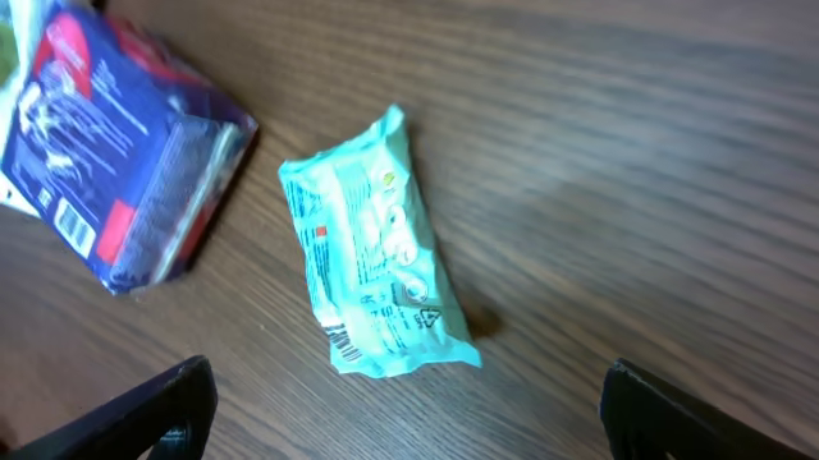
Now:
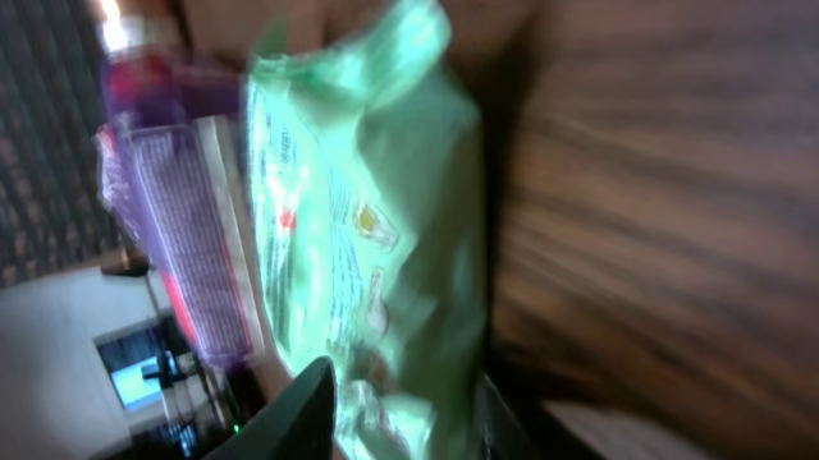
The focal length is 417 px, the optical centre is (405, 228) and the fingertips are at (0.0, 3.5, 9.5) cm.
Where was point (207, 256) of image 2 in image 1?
[173, 207]
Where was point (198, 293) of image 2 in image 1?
[146, 229]
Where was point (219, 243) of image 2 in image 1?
[185, 200]
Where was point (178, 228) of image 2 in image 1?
[170, 181]
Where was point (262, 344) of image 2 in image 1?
[157, 279]
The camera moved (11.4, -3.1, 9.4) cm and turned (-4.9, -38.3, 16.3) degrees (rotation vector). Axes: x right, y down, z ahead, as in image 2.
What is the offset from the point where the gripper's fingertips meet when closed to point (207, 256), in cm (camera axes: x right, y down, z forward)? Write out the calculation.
Match in image 1: (173, 207)
Lens distortion: small
With the camera's turn undone = (173, 207) rotated by (4.9, 38.3, -16.3) degrees = (467, 196)
Disparity in x = 467 - 207 = 260 px
Pixels from centre = 467 - 405 = 62 px
Depth = (focal length * move right - pixels from centre * move ahead) / disparity = (417 * 11.4 - 62 * 9.4) / 260 = (4753.8 - 582.8) / 260 = 4171 / 260 = 16.0 cm
Right of the camera = (x - centre x) * depth / focal length = (207 - 405) * 16.0 / 417 = -7.6 cm
Down from the camera = (y - centre y) * depth / focal length = (256 - 228) * 16.0 / 417 = 1.1 cm
Offset = (right, down, depth) - fingertips = (-7.6, 1.1, 16.0) - (0.0, 3.5, 9.5) = (-7.6, -2.4, 6.5) cm
Between the fingers? no
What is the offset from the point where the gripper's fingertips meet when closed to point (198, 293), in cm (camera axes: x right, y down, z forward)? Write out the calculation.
Match in image 1: (146, 229)
Lens distortion: small
With the camera's turn undone = (146, 229) rotated by (4.9, 38.3, -16.3) degrees = (453, 220)
Disparity in x = 453 - 198 = 255 px
Pixels from centre = 453 - 405 = 48 px
Depth = (focal length * move right - pixels from centre * move ahead) / disparity = (417 * 11.4 - 48 * 9.4) / 255 = (4753.8 - 451.2) / 255 = 4302.6 / 255 = 16.9 cm
Right of the camera = (x - centre x) * depth / focal length = (198 - 405) * 16.9 / 417 = -8.4 cm
Down from the camera = (y - centre y) * depth / focal length = (293 - 228) * 16.9 / 417 = 2.6 cm
Offset = (right, down, depth) - fingertips = (-8.4, 2.6, 16.9) - (0.0, 3.5, 9.5) = (-8.4, -0.9, 7.4) cm
Between the fingers? no
